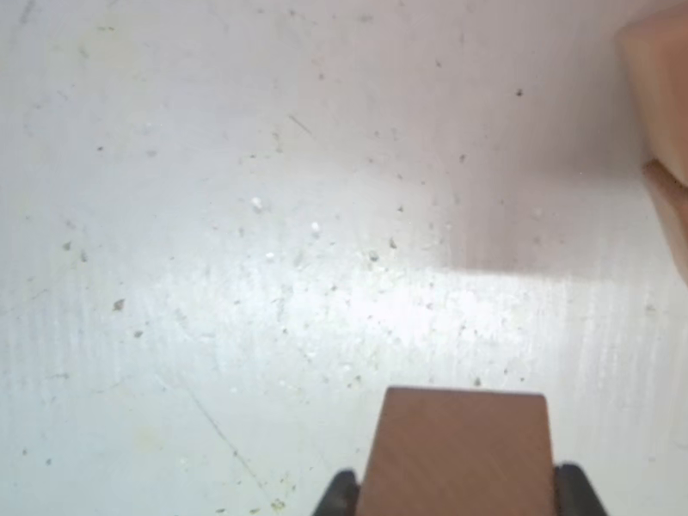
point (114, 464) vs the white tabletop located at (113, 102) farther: point (114, 464)
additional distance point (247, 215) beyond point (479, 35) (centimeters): 3
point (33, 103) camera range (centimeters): 17
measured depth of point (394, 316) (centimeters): 17
